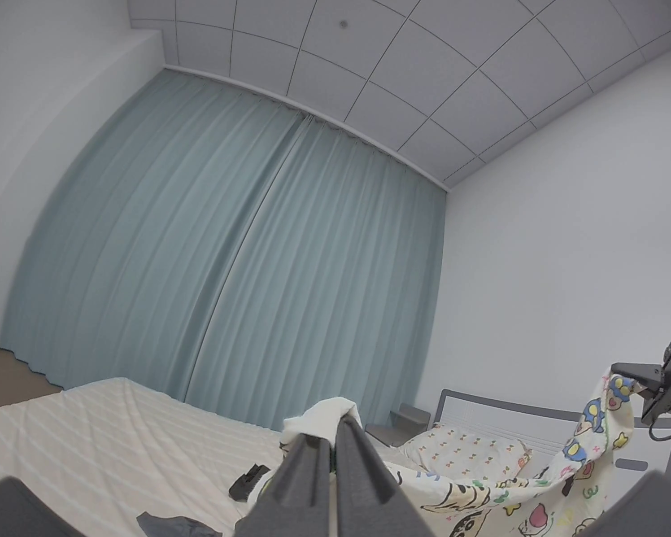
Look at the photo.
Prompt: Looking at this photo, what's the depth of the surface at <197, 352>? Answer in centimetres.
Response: 122.7 centimetres

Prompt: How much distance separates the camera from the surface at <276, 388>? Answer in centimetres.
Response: 134.8 centimetres

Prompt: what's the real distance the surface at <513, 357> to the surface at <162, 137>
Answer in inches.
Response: 115.4 inches

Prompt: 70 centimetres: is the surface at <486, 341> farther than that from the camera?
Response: yes

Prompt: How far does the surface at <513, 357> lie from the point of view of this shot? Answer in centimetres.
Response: 109.6 centimetres

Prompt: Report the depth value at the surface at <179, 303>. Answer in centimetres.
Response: 127.3 centimetres

